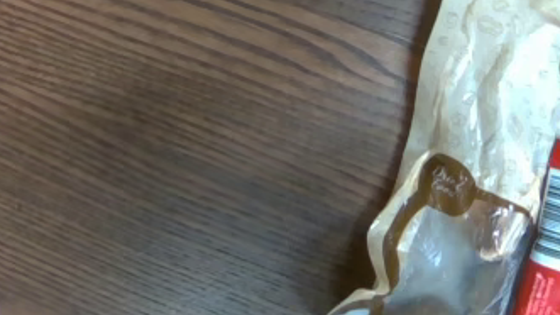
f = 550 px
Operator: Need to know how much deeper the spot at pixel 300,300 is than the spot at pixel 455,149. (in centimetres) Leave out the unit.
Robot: 4.2
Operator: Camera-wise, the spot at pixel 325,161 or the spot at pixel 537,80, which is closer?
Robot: spot at pixel 537,80
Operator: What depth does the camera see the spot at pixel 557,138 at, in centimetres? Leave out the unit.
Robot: 18.3
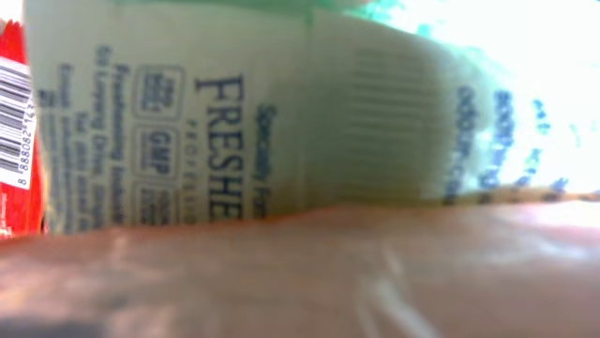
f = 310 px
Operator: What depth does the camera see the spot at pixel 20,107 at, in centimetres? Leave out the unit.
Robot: 7.9
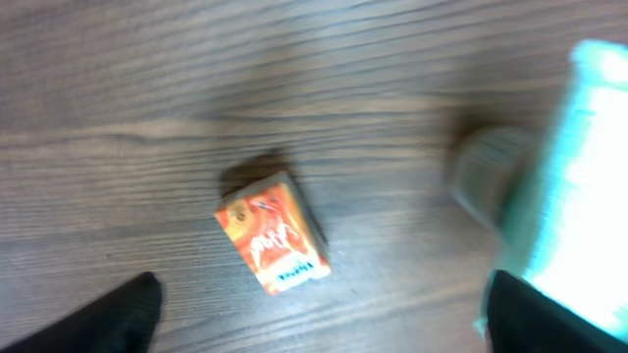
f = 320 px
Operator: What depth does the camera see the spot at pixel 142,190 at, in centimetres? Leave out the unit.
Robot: 21.9
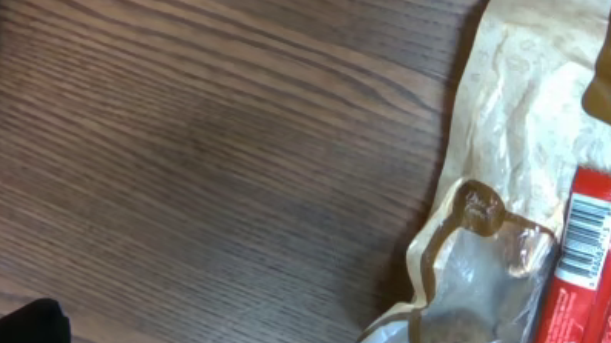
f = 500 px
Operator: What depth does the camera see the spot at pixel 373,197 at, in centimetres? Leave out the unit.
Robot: 22.4
